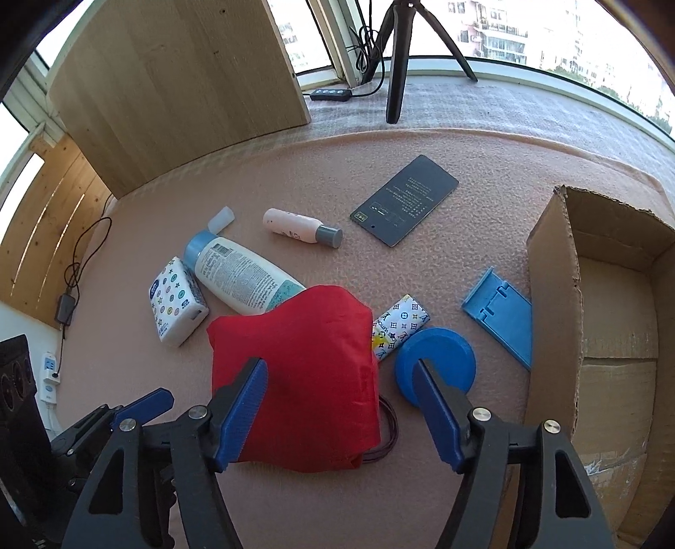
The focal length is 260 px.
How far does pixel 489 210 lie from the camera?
6.79 inches

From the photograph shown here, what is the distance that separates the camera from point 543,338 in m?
0.111

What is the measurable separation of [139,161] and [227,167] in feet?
0.833

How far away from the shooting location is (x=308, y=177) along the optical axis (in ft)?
0.774

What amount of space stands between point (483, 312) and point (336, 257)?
11.1 cm

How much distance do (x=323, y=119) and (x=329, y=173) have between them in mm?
117

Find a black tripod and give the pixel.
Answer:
(397, 63)

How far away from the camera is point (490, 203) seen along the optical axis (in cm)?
17.4

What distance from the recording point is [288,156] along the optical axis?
0.851 feet

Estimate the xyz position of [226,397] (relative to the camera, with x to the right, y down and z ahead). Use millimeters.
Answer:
(-40, 37, 82)

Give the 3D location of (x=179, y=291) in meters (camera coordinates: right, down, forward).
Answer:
(-0.137, -0.001, 0.196)

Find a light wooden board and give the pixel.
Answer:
(182, 85)

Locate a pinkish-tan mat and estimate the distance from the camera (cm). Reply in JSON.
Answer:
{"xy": [485, 169], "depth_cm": 18.6}

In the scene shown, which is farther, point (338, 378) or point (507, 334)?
point (507, 334)

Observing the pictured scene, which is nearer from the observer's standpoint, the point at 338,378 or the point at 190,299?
the point at 338,378

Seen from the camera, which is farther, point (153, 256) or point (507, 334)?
point (153, 256)

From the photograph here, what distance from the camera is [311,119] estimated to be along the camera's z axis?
0.946ft

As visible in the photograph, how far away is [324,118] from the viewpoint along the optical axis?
0.920 ft

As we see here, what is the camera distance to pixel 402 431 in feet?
0.451

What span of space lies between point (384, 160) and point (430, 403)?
210mm
